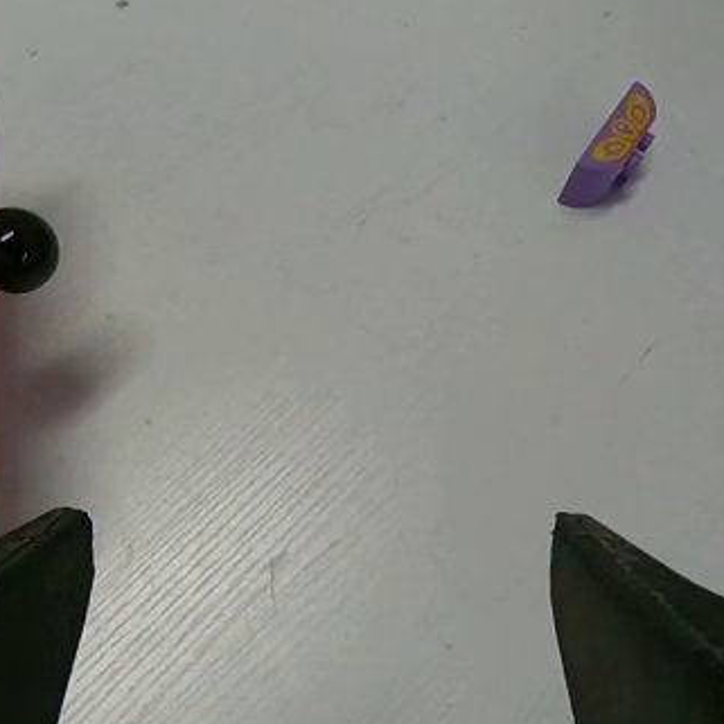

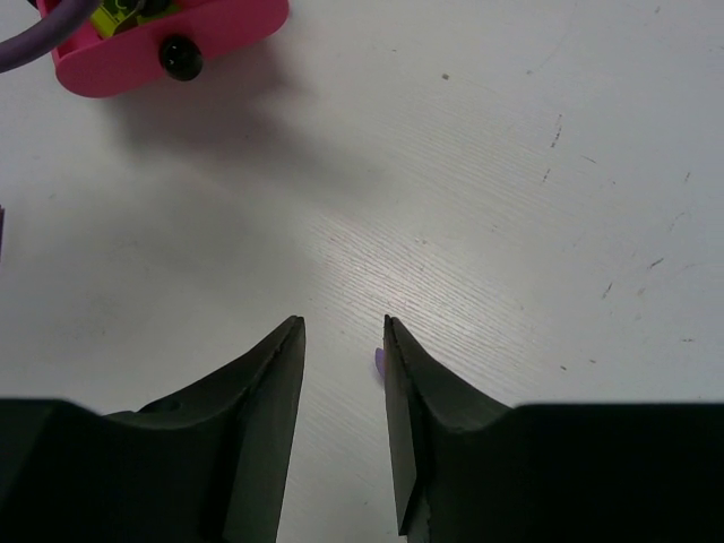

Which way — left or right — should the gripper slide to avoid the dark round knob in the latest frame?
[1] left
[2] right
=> [2] right
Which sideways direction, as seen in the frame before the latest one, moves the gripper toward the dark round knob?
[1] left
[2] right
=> [1] left
